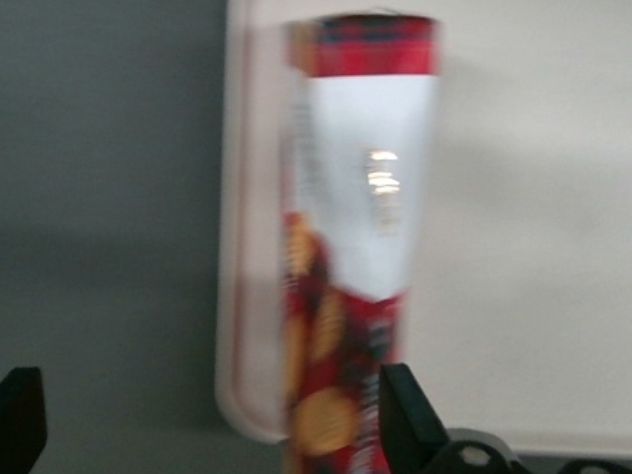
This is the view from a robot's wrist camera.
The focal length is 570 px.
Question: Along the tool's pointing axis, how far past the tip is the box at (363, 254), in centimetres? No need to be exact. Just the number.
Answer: 4

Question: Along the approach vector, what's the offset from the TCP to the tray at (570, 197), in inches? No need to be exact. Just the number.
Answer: 5

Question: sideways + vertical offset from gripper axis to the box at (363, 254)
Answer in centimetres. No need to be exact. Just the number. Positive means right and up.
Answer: [5, 2]

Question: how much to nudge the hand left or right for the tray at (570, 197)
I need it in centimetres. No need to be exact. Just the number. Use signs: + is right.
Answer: 18

